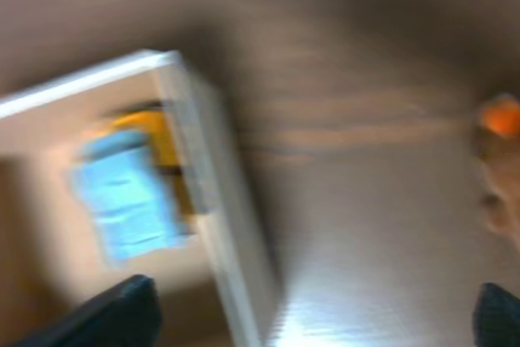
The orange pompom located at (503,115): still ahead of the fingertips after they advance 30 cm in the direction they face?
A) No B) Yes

A) No

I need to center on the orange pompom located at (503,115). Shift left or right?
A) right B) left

A) right

